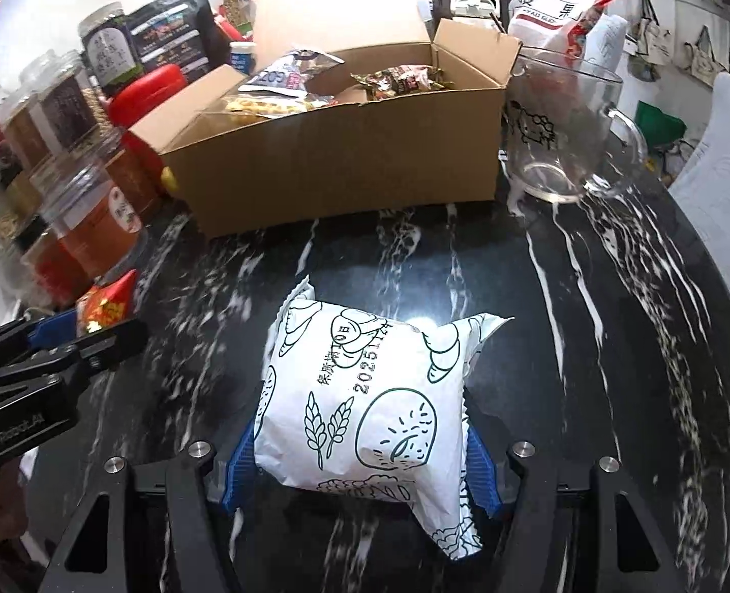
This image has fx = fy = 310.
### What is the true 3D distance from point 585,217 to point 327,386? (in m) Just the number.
0.225

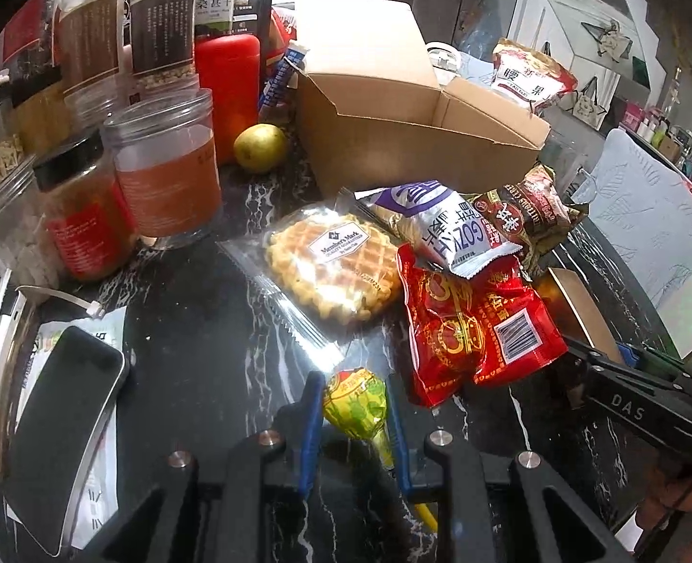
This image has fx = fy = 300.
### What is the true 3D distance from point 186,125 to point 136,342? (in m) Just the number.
0.142

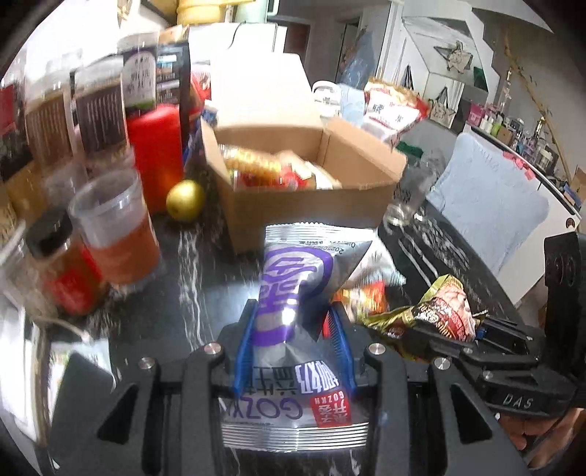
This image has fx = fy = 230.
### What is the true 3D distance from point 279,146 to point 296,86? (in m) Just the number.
0.166

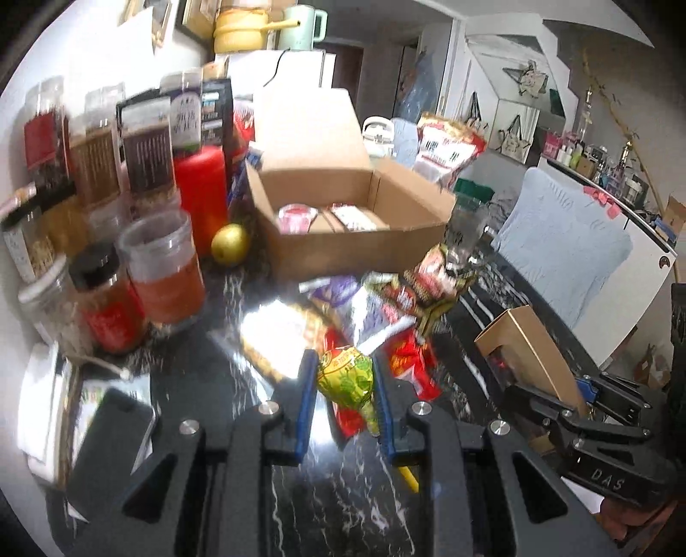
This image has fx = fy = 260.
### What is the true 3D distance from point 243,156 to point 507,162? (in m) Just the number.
2.423

